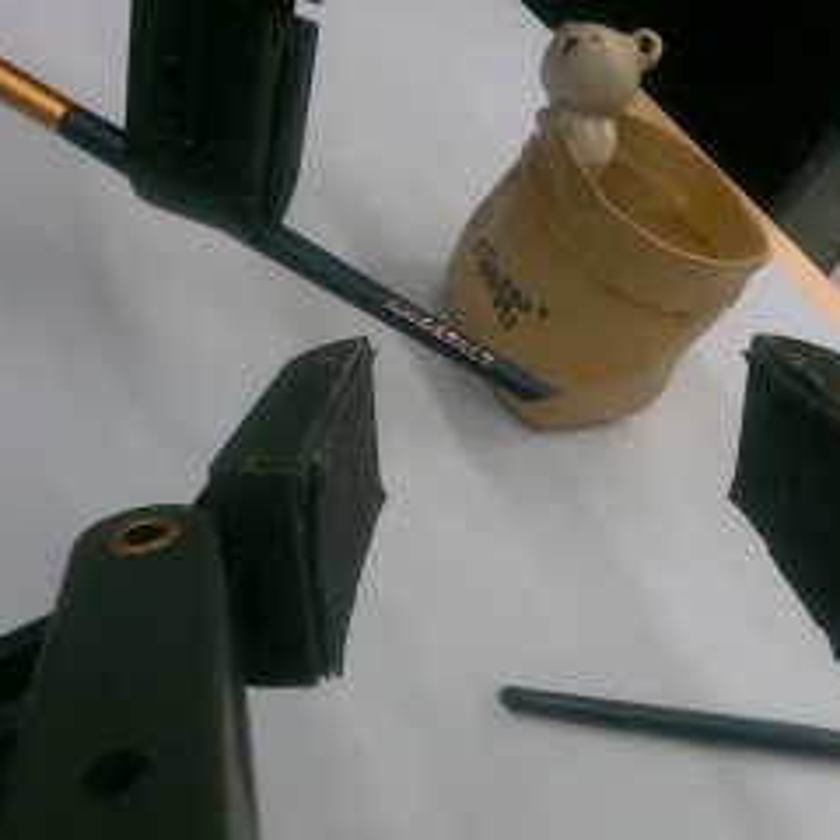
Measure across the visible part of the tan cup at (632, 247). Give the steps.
Physical size ≈ 7.8 cm
Opposite edges: (498, 185), (739, 296)
Apparent size = sqrt((739 - 498)^2 + (296 - 185)^2) = 265 px
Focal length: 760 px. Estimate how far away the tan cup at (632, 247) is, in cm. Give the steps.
Distance from the camera = focal length * physical size / apparent size = 760 * 7.8 / 265 = 22.4 cm
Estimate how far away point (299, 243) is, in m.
0.15
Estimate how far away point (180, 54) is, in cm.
12.7
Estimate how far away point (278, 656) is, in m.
0.08
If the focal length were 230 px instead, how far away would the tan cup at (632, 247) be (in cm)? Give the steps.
Distance from the camera = focal length * physical size / apparent size = 230 * 7.8 / 265 = 6.8 cm
